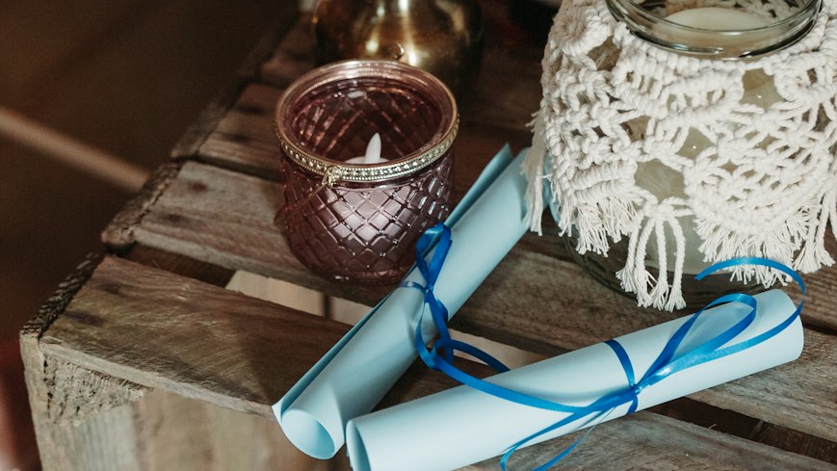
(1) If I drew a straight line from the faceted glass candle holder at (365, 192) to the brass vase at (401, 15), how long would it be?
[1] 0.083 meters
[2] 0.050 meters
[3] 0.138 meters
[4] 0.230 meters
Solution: 3
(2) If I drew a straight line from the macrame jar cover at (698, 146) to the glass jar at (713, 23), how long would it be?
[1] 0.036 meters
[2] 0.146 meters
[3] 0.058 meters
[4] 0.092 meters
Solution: 3
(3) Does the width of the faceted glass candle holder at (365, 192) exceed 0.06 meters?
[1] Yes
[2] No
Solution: 1
